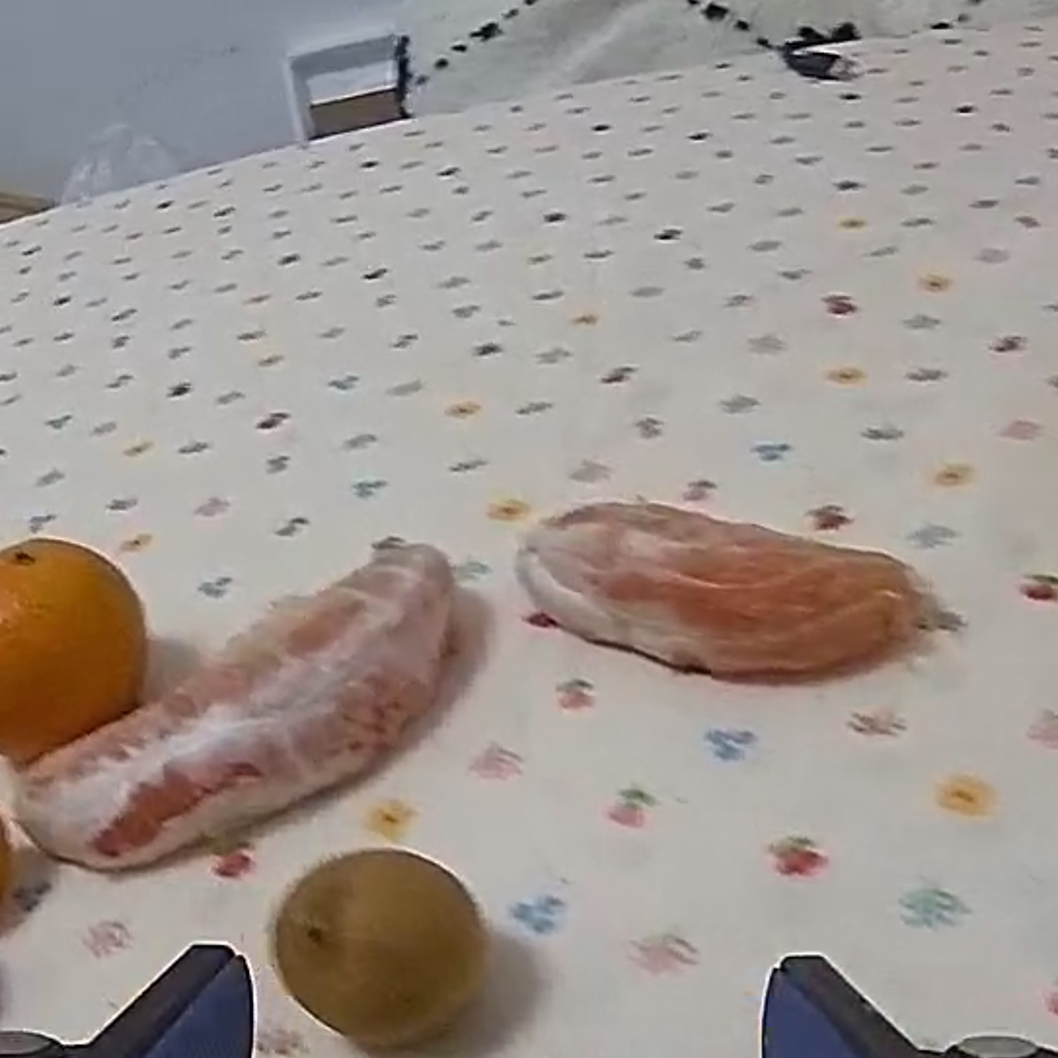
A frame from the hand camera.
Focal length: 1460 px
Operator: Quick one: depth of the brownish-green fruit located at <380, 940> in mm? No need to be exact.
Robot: 180
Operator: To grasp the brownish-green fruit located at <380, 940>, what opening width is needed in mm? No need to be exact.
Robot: 27
